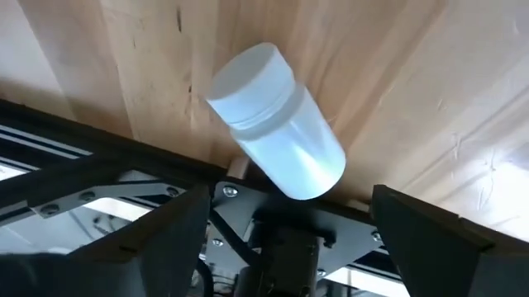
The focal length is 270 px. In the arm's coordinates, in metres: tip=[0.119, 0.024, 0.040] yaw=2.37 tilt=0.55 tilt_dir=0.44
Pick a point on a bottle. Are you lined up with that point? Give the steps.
Bottle: at (265, 106)
Going straight down, the gripper lands at: (301, 162)
Error right in the image ≈ -0.017 m
Error up in the image ≈ 0.027 m
Image right, in the arm's axes = (cos(yaw), sin(yaw)) = (cos(2.37), sin(2.37)) = (-0.717, 0.697)
Image up, in the arm's axes = (-sin(yaw), cos(yaw)) = (-0.697, -0.717)
Move = error right × image right + error up × image up = -0.017 × (-0.717, 0.697) + 0.027 × (-0.697, -0.717) = (-0.007, -0.031) m
Goal = tip + move = (0.119, 0.024) + (-0.007, -0.031) = (0.112, -0.007) m
Length of the move = √((-0.007)² + (-0.031)²) = 0.032 m
Lined up (within 0.02 m)? 0.032 ≥ 0.02, so no
